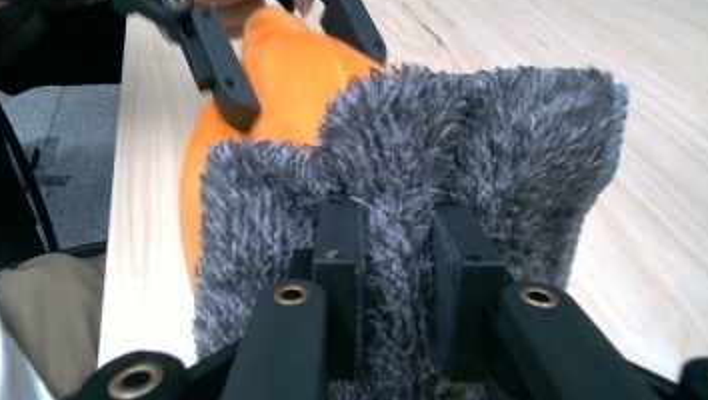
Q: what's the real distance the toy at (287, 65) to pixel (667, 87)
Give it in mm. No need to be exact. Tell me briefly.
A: Straight line: 316 mm.
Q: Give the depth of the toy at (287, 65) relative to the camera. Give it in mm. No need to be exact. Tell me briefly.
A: I'd estimate 140 mm.
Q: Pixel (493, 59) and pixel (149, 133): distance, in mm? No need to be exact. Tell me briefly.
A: Around 270 mm.
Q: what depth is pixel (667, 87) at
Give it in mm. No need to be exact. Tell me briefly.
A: The camera is 324 mm from pixel (667, 87).
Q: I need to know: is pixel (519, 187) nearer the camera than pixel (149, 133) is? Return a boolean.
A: True
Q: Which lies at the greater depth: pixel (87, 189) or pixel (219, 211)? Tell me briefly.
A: Pixel (87, 189) is deeper.
